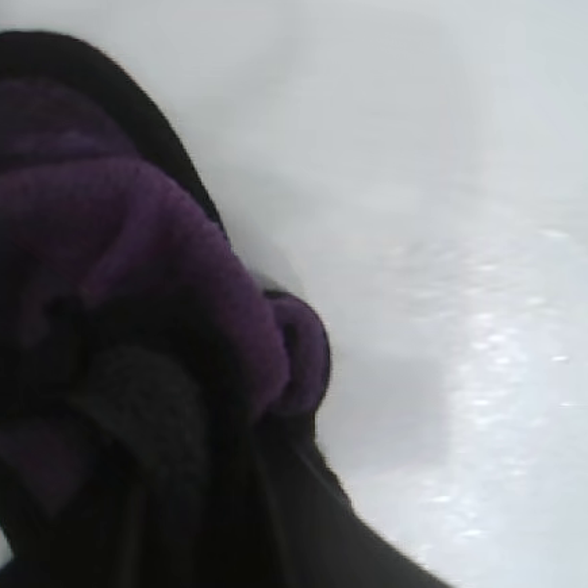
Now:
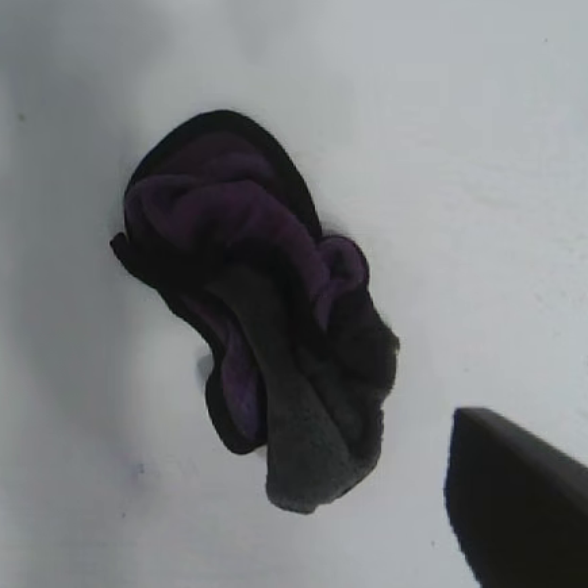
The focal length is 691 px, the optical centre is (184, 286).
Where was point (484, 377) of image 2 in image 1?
out of view
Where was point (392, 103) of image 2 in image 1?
[515, 136]
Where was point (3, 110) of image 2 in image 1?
out of view
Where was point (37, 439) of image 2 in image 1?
out of view
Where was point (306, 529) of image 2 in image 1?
out of view
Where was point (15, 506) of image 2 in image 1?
out of view
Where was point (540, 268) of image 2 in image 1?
out of view
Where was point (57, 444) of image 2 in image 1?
out of view
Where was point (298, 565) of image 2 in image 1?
out of view
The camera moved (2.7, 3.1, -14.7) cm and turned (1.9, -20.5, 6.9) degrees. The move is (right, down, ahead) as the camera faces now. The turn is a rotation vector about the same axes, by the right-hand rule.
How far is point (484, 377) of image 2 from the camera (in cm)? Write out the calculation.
Match in image 1: out of view, so can't triangulate
Depth by eye ≈ 25.0 cm
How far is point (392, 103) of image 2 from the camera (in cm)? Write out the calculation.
Match in image 1: (515, 136)
Lens distortion: small
Without the rotation = (515, 136) rotated by (-1.9, 20.5, -6.9) degrees = (867, 53)
Shift in x = 867 − 392 = 475 px
Pixels from centre = 867 − 184 = 683 px
Depth = (focal length × move right − pixels from centre × move ahead) ÷ shift = (691 × 2.7 − 683 × (-14.7)) ÷ 475 = (1865.7 − (-10040.1)) ÷ 475 = 11905.8 ÷ 475 = 25.1 cm
